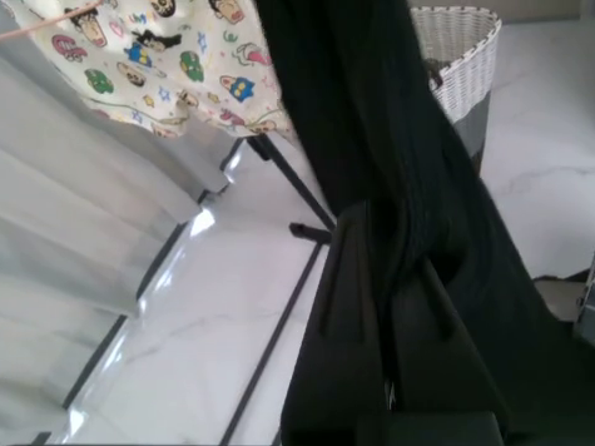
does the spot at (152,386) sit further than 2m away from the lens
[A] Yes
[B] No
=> B
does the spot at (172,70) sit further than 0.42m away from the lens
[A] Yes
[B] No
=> A
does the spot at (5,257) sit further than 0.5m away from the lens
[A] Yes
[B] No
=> A
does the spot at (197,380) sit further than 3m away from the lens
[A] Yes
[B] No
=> B
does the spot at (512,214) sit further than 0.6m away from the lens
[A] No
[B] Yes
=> B
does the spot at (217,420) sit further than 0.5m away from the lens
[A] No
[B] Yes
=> B
